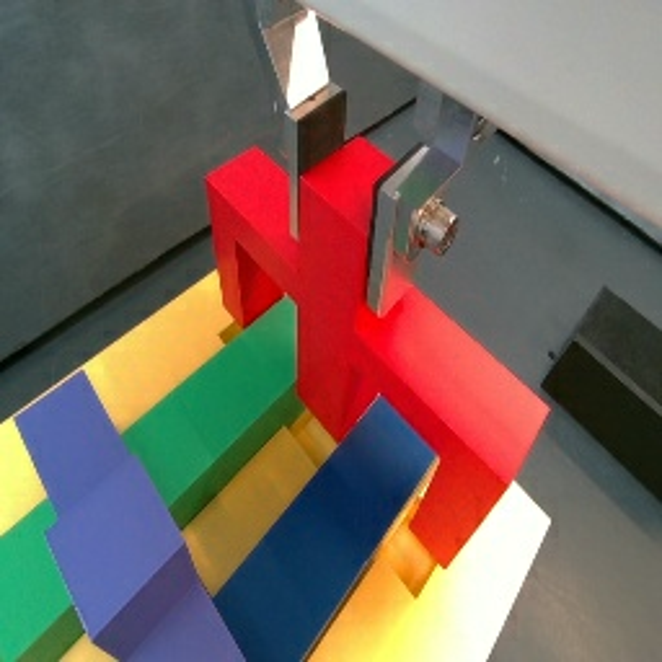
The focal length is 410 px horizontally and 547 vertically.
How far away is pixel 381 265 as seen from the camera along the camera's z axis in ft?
0.399

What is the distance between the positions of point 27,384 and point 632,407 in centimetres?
42.5

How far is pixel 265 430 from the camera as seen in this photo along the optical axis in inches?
8.41

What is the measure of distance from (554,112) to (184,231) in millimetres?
333

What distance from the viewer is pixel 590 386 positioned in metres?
0.298

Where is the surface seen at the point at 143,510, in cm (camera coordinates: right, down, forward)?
(-5.7, 4.2, 12.7)

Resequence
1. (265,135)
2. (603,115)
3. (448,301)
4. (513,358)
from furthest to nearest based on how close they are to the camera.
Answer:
(265,135), (448,301), (513,358), (603,115)

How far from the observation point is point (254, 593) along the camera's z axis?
0.531 ft

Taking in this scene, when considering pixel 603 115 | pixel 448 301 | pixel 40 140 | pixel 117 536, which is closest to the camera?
pixel 603 115

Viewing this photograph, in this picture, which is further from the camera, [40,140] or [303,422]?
[40,140]

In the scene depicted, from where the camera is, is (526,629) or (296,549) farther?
(526,629)

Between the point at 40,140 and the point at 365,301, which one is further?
the point at 40,140

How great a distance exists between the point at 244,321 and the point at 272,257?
0.211 ft

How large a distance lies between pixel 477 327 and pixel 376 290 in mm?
255

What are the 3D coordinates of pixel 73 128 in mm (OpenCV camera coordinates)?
(-187, -116, 300)

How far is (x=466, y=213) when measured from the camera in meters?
0.430

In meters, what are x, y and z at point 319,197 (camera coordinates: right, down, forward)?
(-0.001, -0.033, 0.132)

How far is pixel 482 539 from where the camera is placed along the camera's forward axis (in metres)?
0.211

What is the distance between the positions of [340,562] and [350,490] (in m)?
0.025

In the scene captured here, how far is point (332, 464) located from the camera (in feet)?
0.630

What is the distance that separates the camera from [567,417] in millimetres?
319

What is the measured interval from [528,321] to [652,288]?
0.515ft

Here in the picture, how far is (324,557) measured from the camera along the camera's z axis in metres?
0.172
